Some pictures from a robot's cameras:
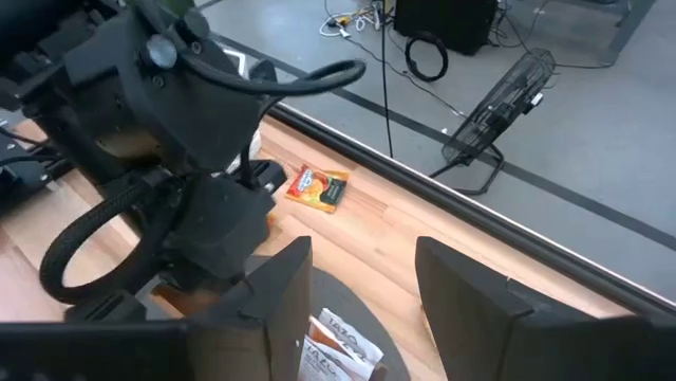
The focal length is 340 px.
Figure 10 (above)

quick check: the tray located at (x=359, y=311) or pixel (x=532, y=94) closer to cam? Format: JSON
{"value": "tray located at (x=359, y=311)"}

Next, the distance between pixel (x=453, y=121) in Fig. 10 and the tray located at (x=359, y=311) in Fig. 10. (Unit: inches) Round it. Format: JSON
{"value_in": 64}

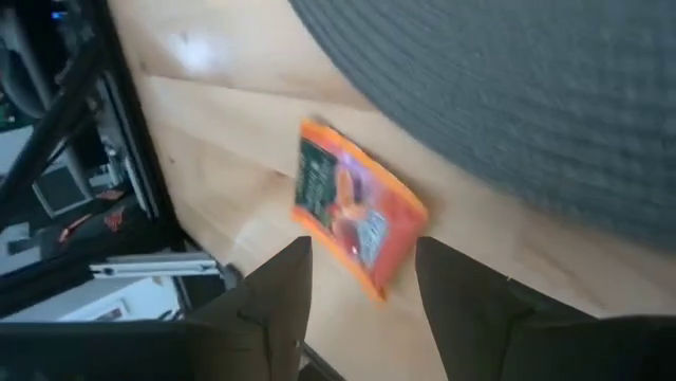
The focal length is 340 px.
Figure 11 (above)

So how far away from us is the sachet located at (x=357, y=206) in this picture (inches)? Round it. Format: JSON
{"value_in": 6}

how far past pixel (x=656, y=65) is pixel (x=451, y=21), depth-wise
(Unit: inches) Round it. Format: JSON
{"value_in": 1}

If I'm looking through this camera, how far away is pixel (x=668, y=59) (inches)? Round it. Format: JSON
{"value_in": 3}

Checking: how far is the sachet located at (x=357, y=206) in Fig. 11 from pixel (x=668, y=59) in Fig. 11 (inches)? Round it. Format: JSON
{"value_in": 4}

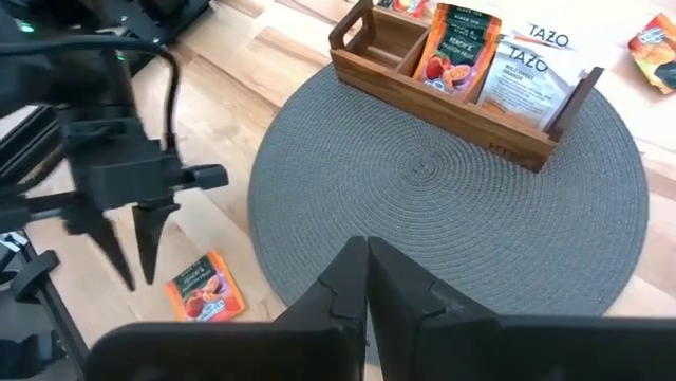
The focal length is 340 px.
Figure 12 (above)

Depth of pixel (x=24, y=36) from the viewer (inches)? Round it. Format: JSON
{"value_in": 8}

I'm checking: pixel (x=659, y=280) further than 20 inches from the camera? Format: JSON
{"value": false}

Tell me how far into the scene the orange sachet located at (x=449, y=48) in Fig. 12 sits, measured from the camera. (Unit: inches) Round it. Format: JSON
{"value_in": 13}

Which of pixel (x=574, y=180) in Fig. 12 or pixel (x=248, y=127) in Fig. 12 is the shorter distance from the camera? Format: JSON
{"value": "pixel (x=574, y=180) in Fig. 12"}

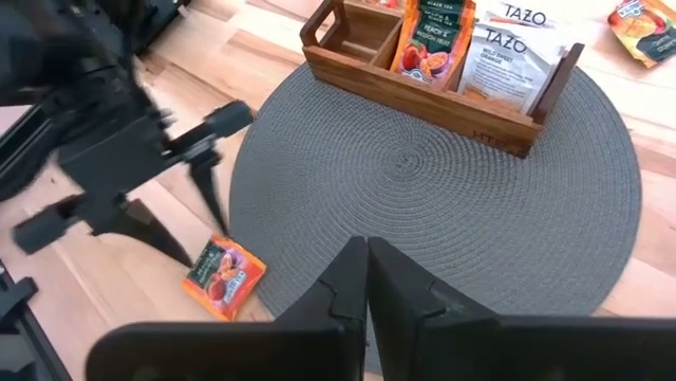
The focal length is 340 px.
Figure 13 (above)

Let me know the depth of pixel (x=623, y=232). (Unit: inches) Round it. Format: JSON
{"value_in": 10}

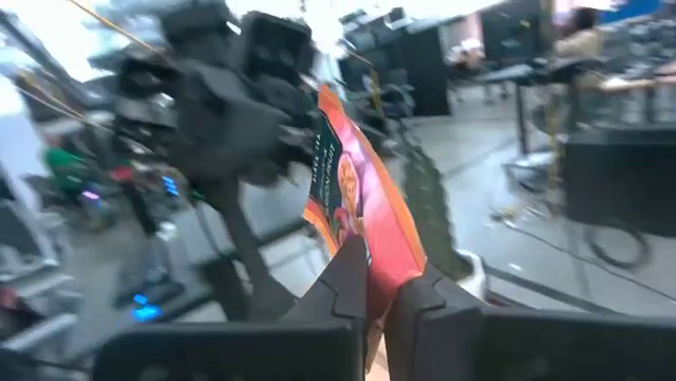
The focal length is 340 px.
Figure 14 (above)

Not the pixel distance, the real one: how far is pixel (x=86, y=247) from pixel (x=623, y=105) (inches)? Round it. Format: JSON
{"value_in": 186}

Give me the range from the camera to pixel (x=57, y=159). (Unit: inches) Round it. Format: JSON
{"value_in": 143}

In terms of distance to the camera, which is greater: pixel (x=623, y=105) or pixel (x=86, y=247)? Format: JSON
{"value": "pixel (x=86, y=247)"}

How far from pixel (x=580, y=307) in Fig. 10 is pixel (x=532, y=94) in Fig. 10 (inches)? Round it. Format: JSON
{"value_in": 42}

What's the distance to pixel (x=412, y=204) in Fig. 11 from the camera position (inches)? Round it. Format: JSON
{"value_in": 5}

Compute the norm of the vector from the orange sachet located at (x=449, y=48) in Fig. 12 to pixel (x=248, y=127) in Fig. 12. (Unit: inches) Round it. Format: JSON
{"value_in": 10}

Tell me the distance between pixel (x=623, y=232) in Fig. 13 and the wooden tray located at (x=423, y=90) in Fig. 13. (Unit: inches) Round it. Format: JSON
{"value_in": 8}

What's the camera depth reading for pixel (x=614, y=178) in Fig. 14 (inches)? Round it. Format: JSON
{"value_in": 79}

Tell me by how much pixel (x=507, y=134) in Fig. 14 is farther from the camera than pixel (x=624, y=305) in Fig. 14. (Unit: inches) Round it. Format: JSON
{"value_in": 113}

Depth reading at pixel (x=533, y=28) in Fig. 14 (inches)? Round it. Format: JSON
{"value_in": 99}

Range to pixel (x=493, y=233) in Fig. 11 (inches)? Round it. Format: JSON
{"value_in": 4}

